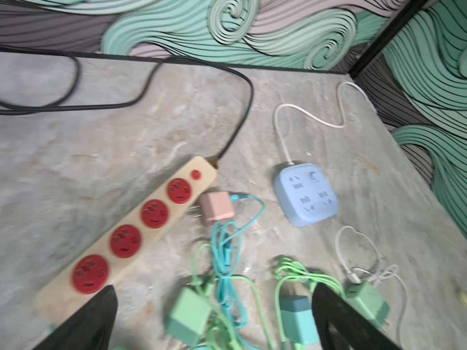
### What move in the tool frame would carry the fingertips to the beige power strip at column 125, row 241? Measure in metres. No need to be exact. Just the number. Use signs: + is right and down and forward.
-0.11, 0.08, 0.12

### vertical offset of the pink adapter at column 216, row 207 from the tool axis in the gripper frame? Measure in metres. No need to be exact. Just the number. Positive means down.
0.08

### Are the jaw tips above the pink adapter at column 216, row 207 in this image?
No.

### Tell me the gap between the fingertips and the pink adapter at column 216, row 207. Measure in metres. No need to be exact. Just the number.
0.19

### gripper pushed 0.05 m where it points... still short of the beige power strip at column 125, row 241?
Yes.

